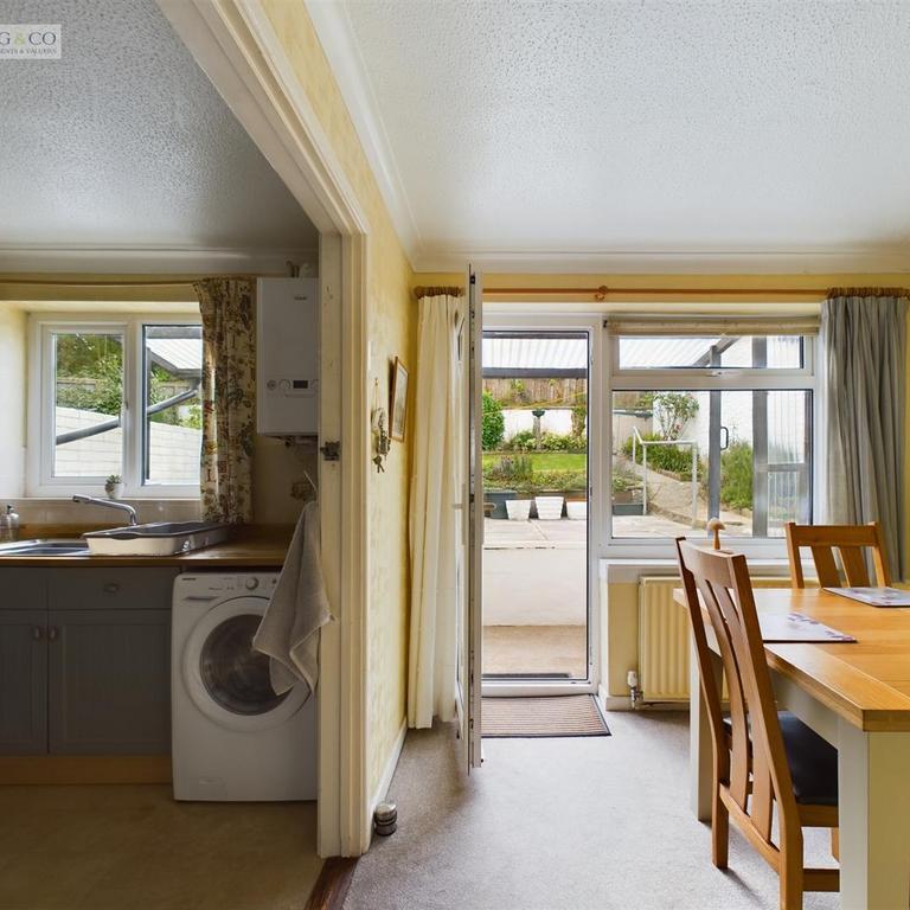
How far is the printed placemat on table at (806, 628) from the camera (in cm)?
158.8
